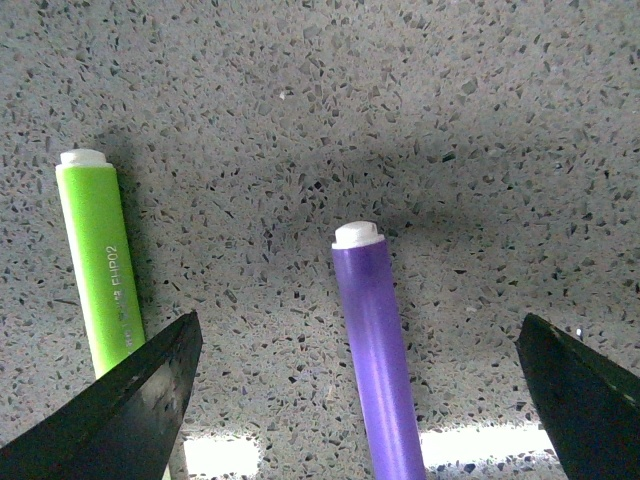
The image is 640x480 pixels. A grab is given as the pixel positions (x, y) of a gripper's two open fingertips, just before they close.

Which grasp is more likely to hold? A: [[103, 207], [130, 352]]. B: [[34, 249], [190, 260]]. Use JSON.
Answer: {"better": "B", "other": "finger_hits_object"}

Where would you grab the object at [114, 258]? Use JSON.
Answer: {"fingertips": [[60, 263], [165, 250]]}

